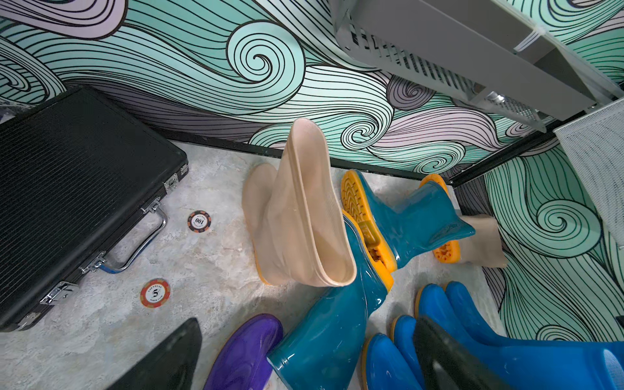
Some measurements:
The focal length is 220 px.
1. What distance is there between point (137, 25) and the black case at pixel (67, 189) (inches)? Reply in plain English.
Estimated: 9.6 inches.
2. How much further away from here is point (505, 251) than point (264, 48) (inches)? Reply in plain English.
Estimated 12.8 inches.
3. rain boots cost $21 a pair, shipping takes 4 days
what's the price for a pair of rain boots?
A pair costs $21.
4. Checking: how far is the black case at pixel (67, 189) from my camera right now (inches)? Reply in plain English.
It's about 12.3 inches away.
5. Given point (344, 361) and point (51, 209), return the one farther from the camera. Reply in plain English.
Point (344, 361) is more distant.
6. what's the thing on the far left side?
It's a black hard case with a metal handle.
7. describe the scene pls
A black case, poker chips and a jumble of beige, teal, purple and blue rubber footwear or similar items lie on a grey floor against a swirly patterned wall.
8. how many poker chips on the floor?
There are two poker chips.
